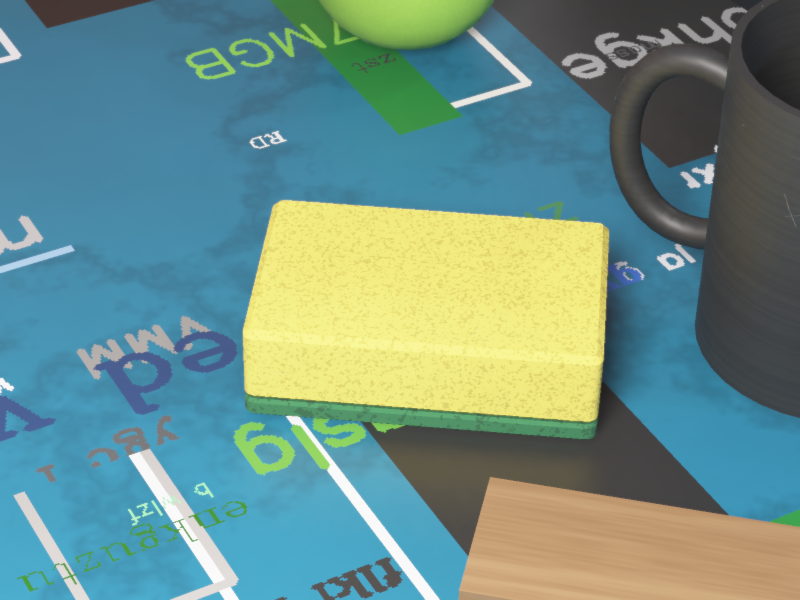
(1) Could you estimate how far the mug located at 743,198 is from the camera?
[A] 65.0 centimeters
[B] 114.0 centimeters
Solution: A
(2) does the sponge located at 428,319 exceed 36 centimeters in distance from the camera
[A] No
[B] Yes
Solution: B
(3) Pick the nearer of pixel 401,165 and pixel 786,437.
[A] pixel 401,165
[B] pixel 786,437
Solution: B
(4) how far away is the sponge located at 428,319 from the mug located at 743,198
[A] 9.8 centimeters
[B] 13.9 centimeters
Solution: A
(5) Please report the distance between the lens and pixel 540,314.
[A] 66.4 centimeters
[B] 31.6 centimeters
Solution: A
